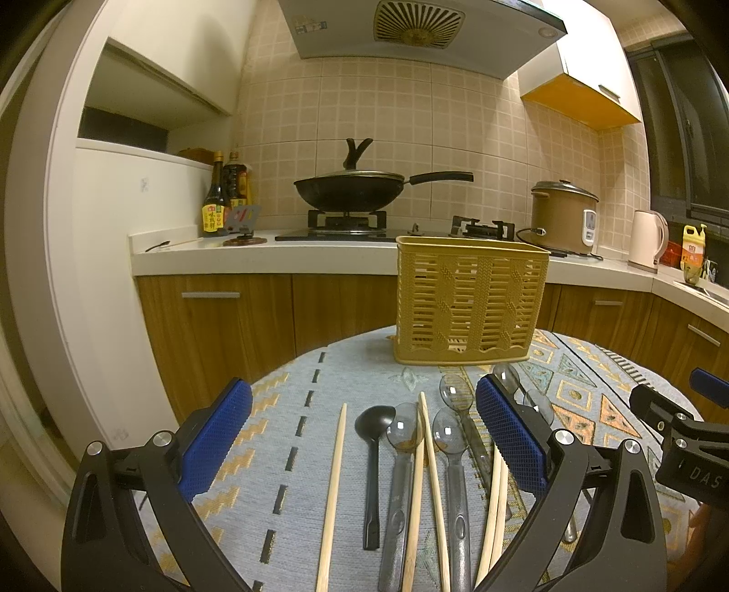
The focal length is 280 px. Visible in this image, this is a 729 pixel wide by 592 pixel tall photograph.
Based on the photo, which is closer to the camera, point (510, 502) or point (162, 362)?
point (510, 502)

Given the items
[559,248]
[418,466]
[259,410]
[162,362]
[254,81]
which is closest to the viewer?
[418,466]

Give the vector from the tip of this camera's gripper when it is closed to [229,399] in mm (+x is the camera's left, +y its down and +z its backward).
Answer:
(49, 1, 41)

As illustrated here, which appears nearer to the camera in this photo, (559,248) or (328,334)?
(328,334)

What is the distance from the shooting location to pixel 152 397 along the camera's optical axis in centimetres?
53.3

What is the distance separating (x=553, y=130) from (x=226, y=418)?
1.51 metres

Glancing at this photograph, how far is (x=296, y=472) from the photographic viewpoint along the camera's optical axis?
181 millimetres

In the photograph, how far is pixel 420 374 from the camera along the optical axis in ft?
1.02

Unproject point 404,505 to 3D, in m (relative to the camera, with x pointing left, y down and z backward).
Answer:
(-0.028, 0.138, -0.153)

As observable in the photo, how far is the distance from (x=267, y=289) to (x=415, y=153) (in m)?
0.81

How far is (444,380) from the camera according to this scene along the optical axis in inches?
11.66

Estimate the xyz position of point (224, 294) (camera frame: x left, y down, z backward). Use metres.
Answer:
(0.275, -0.014, -0.505)

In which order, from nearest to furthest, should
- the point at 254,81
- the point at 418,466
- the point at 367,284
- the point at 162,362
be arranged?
the point at 418,466 → the point at 367,284 → the point at 162,362 → the point at 254,81

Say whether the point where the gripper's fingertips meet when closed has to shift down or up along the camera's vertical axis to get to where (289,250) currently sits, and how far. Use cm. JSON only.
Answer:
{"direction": "up", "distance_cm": 12.7}

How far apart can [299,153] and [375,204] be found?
47.8 centimetres

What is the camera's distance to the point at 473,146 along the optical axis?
37.41 inches

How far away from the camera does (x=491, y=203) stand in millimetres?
1023

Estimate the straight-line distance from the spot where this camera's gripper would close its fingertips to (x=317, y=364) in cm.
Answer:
21.3

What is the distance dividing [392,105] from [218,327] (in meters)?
0.99

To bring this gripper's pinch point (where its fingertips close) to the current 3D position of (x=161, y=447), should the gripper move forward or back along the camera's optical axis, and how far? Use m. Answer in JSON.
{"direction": "back", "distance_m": 0.074}

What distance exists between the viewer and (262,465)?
184 mm

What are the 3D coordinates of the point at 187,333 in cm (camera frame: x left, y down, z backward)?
(39.7, 7.0, -53.7)

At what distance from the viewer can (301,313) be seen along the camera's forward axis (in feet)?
1.76

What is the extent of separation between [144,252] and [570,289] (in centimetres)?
97.8

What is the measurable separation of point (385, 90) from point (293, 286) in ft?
2.98

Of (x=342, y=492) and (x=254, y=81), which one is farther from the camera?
(x=254, y=81)

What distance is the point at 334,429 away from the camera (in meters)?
0.23
